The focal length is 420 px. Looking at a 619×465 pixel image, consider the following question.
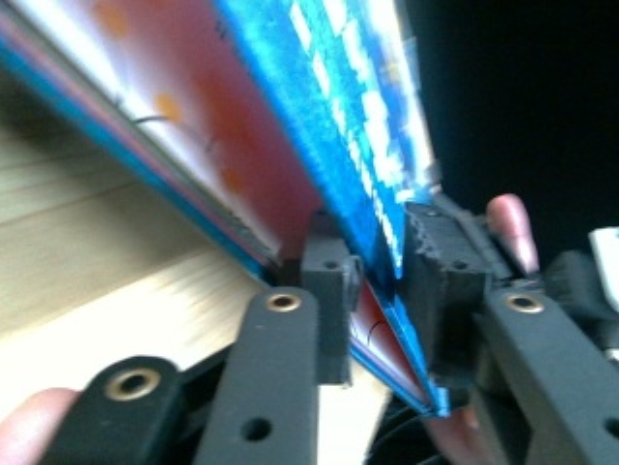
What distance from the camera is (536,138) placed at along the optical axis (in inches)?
40.55

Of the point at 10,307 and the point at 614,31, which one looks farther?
the point at 614,31

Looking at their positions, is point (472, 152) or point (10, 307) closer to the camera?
point (10, 307)

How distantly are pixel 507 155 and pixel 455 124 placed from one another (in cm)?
15.9

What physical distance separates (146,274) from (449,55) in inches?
45.51

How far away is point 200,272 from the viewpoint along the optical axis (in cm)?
12.2

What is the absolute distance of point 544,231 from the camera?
1.077 m

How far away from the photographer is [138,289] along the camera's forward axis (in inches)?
4.04

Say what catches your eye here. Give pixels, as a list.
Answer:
- book [349,146]

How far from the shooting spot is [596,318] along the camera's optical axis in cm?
19.0

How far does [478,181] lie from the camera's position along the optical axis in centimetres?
111.7

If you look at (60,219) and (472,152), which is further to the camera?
(472,152)

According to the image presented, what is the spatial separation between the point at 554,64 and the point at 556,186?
0.975ft

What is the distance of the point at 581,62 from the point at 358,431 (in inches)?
42.57

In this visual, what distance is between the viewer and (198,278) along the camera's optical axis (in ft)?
0.397

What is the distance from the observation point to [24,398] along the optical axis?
0.078 meters

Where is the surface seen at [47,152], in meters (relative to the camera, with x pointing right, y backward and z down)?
(-0.054, -0.089, -0.017)

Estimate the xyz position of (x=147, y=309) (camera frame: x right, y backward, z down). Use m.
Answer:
(-0.039, -0.104, 0.019)
